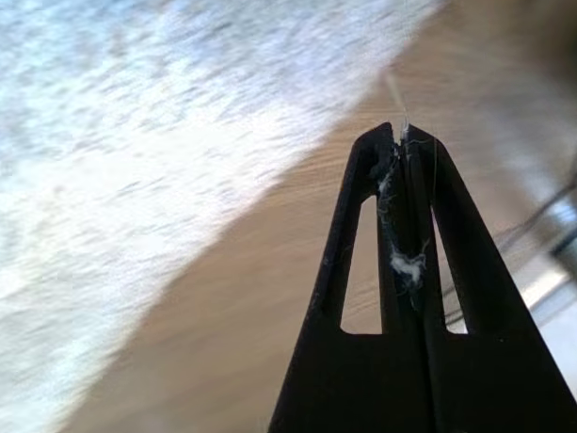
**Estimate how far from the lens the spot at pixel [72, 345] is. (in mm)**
313 millimetres

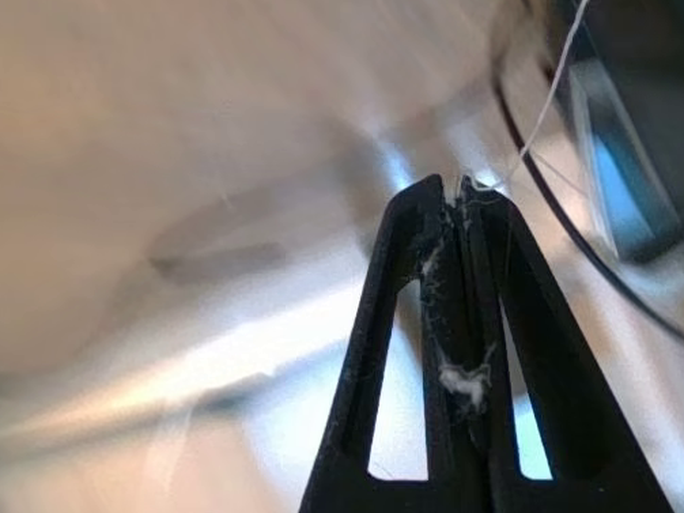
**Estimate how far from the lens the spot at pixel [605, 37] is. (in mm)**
491 millimetres

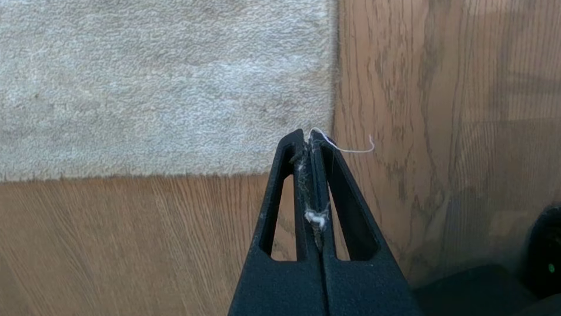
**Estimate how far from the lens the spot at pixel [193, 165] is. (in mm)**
453 millimetres

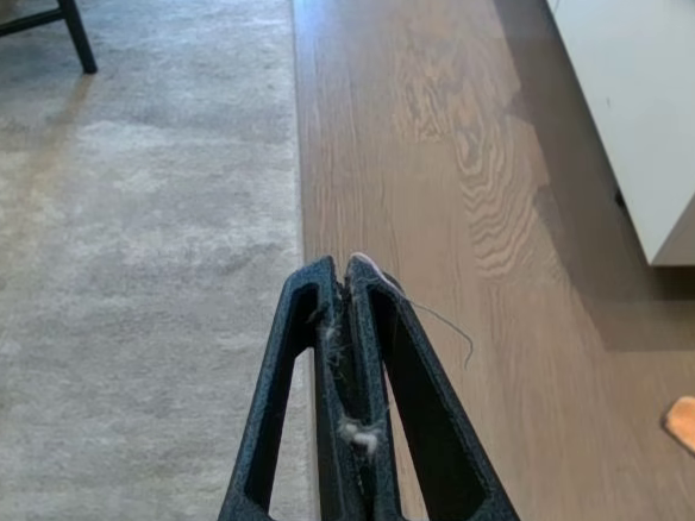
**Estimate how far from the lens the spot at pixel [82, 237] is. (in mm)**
1206 millimetres

